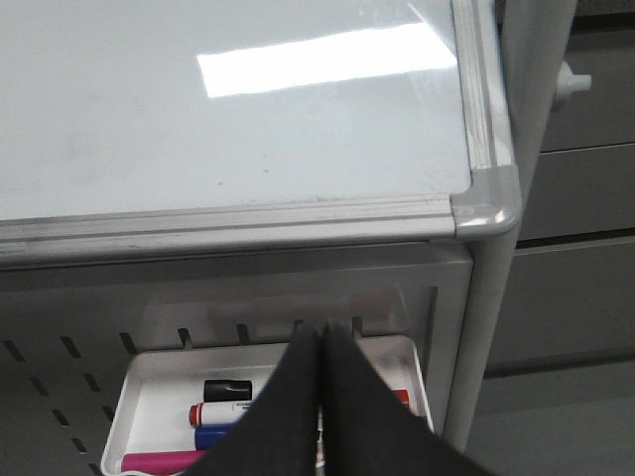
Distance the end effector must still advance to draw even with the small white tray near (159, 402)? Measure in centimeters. Around 17.6 cm forward.
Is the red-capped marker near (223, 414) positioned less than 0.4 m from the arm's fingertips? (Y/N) Y.
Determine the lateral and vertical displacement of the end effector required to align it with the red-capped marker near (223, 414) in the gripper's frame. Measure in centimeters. In gripper coordinates, pointing the fingers straight at the red-capped marker near (223, 414) calls for a shift of 6.1 cm left and 15.1 cm down.
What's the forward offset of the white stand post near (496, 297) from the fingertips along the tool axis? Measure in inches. 6.3 in from the fingertips.
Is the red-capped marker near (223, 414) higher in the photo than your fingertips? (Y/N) N.
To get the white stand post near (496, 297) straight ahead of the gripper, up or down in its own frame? In the gripper's frame, the vertical direction toward the white stand post near (496, 297) is down.
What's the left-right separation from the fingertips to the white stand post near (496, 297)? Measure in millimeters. Roughly 107 mm right for the white stand post near (496, 297).
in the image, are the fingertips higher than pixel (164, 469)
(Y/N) Y.
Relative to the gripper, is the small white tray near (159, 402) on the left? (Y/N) Y.
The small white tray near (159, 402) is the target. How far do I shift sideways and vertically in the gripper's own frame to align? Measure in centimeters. To center the small white tray near (159, 402) on the tool axis, the gripper moves 11.0 cm left and 15.9 cm down.
